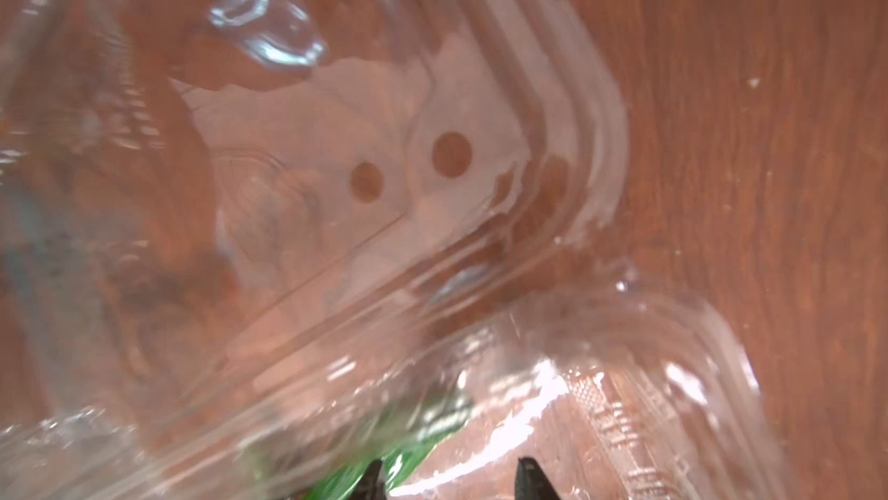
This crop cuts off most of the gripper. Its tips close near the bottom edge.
Could you estimate how far the container located at (287, 167) is from the fingertips of the gripper? Answer in a sentence. Answer: Distance is 3.8 inches.
